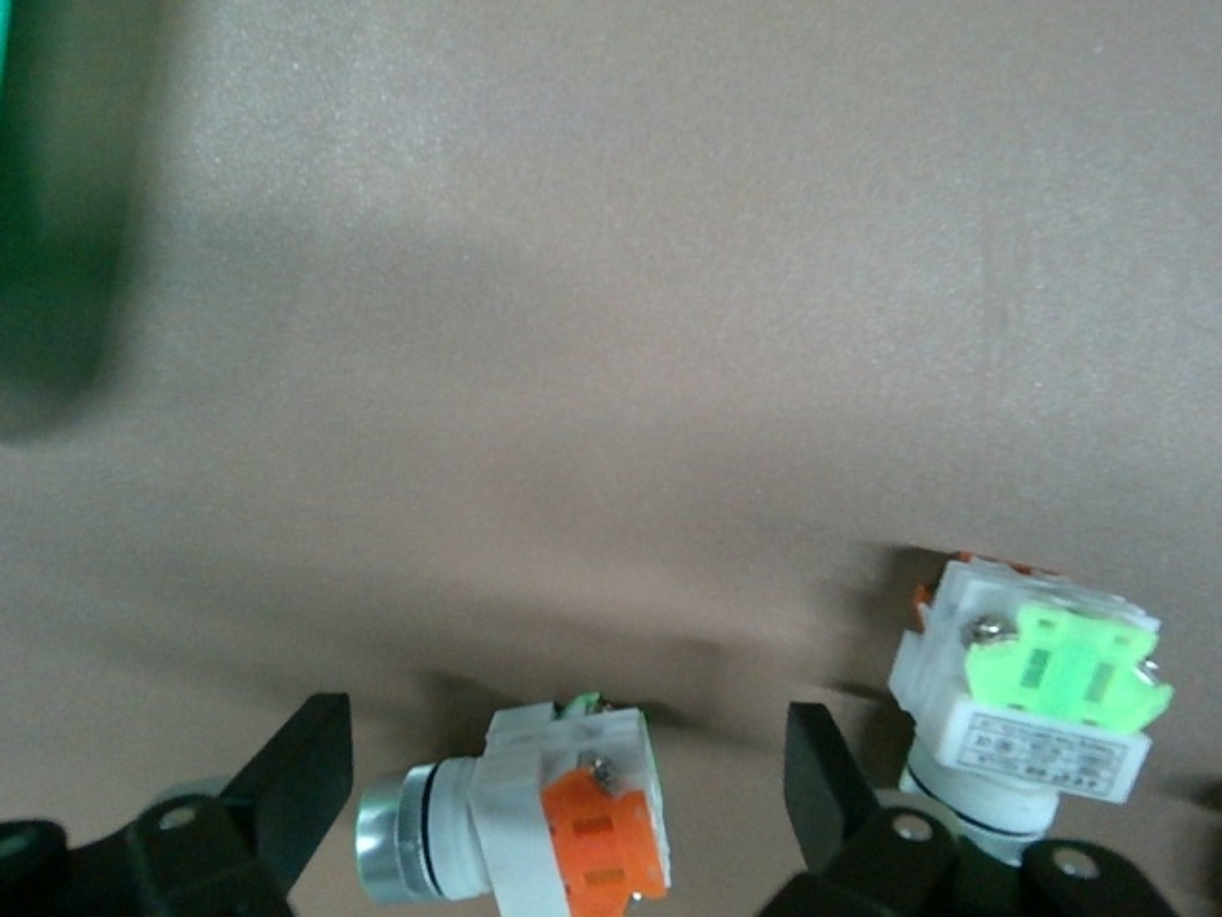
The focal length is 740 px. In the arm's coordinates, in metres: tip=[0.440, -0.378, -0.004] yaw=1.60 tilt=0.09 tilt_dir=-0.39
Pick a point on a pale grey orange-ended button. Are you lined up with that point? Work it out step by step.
Pale grey orange-ended button: at (545, 831)
Going straight down, the gripper lands at: (570, 746)
Error right in the image: about -0.003 m
Error up in the image: about -0.005 m
Image right, in the arm's axes = (cos(yaw), sin(yaw)) = (cos(1.60), sin(1.60)) = (-0.029, 1.000)
Image up, in the arm's axes = (-sin(yaw), cos(yaw)) = (-1.000, -0.029)
Move = error right * image right + error up * image up = -0.003 * (-0.029, 1.000) + (-0.005) * (-1.000, -0.029) = (0.005, -0.003) m
New position = tip + move = (0.440, -0.378) + (0.005, -0.003) = (0.445, -0.381) m
Length of the move = sqrt(0.005^2 + (-0.003)^2) = 0.006 m
Lined up (within 0.02 m)? 0.006 < 0.02, so yes
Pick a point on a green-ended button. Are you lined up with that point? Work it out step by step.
Green-ended button: at (1041, 690)
Going straight down, the gripper lands at: (570, 746)
Error right in the image: about 0.088 m
Error up in the image: about 0.025 m
Image right, in the arm's axes = (cos(yaw), sin(yaw)) = (cos(1.60), sin(1.60)) = (-0.029, 1.000)
Image up, in the arm's axes = (-sin(yaw), cos(yaw)) = (-1.000, -0.029)
Move = error right * image right + error up * image up = 0.088 * (-0.029, 1.000) + 0.025 * (-1.000, -0.029) = (-0.028, 0.087) m
New position = tip + move = (0.440, -0.378) + (-0.028, 0.087) = (0.412, -0.291) m
Length of the move = sqrt((-0.028)^2 + 0.087^2) = 0.091 m
Lined up (within 0.02 m)? 0.091 >= 0.02, so no
